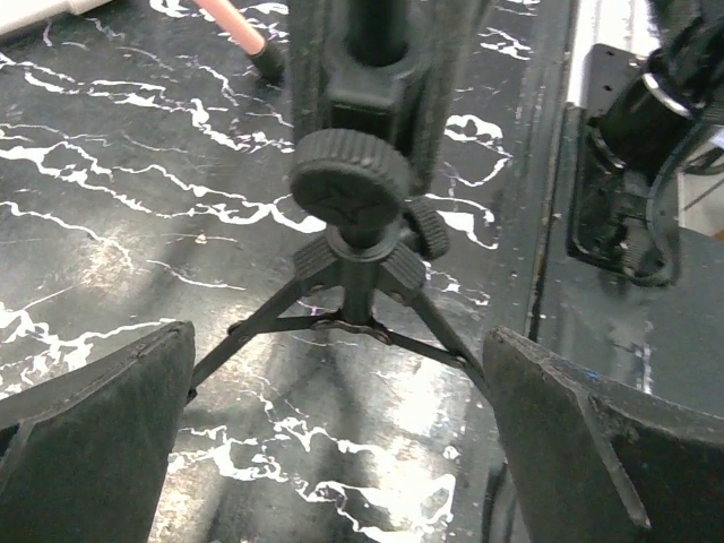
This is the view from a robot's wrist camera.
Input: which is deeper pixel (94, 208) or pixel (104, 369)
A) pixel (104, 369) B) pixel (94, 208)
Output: B
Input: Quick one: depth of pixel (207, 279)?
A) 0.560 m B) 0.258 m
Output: B
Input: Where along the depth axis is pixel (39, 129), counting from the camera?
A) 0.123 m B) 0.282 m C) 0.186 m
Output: B
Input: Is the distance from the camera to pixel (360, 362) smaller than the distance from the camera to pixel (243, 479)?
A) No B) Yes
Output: A
